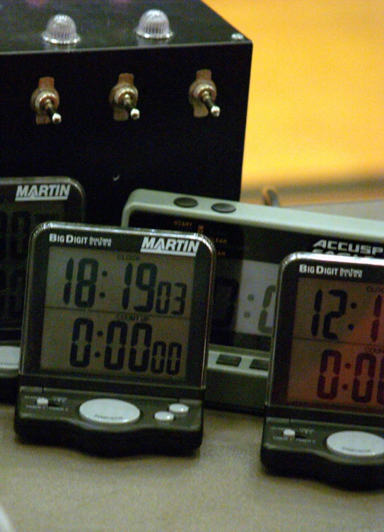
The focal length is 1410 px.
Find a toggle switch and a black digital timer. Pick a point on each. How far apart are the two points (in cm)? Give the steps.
Toggle switch: at (124, 98), depth ≈ 81.0 cm
Black digital timer: at (114, 339), depth ≈ 77.6 cm
Offset across the image ≈ 13.6 cm
Depth offset = 81.0 - 77.6 = 3.4 cm
Straight-line distance = sqrt(offset across the image^2 + depth offset^2) = sqrt(13.6^2 + 3.4^2) = 14.0 cm
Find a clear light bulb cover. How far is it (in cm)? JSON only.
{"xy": [61, 30], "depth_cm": 80.4}
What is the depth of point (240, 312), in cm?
82.0
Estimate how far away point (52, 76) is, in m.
0.801
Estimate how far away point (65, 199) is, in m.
0.803
